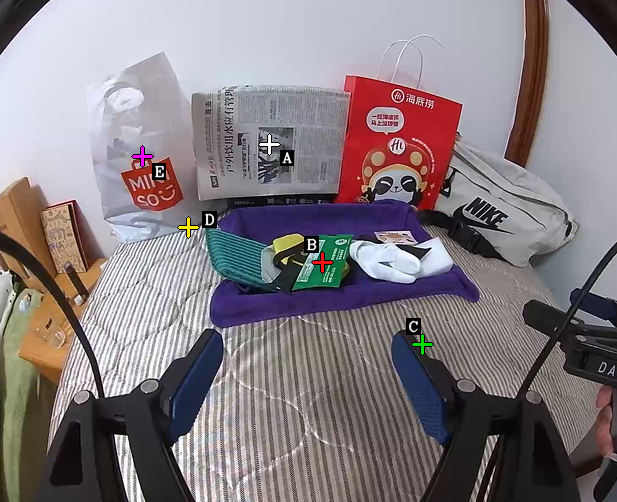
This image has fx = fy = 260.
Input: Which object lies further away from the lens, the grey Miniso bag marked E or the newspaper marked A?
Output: newspaper
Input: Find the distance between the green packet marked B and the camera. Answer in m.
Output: 0.337
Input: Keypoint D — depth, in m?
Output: 0.447
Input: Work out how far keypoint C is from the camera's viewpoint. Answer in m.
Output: 0.298
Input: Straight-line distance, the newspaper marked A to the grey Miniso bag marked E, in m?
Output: 0.216
